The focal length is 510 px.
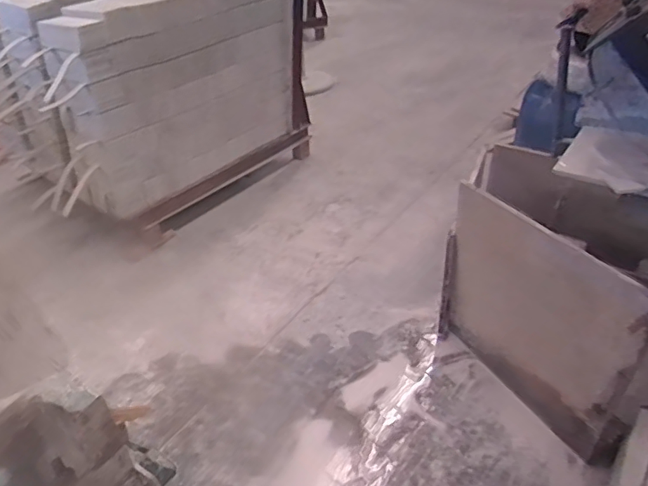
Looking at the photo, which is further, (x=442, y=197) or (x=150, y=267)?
(x=442, y=197)

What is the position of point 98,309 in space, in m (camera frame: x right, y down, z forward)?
(-0.912, 0.268, 1.976)

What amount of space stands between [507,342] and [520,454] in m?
0.29

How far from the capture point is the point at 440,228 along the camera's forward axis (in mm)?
2154

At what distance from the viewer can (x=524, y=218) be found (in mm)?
1191

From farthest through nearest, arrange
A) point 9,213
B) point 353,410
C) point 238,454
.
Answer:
point 9,213
point 353,410
point 238,454

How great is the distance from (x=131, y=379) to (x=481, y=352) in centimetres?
116.3

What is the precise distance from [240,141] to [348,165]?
60.2cm

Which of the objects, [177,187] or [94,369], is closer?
[94,369]

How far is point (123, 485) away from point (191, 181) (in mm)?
1403

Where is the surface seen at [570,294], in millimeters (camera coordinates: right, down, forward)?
(543, 114, 1158)

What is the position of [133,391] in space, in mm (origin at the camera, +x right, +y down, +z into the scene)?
(-652, 509, 1672)

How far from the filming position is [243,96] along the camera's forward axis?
2.21 m

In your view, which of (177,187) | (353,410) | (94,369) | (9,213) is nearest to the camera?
(353,410)

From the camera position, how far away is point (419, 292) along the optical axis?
6.261ft

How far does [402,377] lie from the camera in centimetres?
160.0

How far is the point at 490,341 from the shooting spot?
1.49m

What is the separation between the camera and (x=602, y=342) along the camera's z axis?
113.5 centimetres

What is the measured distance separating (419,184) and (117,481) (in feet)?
6.14

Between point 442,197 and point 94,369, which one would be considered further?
point 442,197

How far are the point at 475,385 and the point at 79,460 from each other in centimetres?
111.7

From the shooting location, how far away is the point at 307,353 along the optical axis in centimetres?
171.4

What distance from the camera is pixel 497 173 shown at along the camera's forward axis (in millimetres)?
1998
